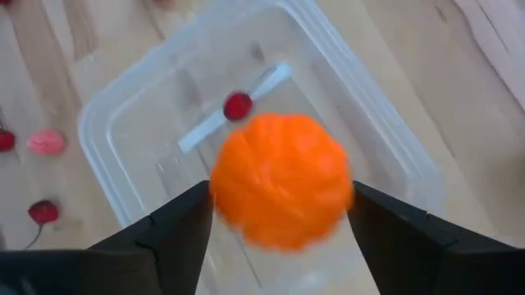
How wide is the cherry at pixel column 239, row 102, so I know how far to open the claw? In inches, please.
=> 0.8 inches.
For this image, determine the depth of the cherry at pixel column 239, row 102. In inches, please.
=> 8.1 inches.
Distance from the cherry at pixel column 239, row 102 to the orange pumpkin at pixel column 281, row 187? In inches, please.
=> 4.9 inches.
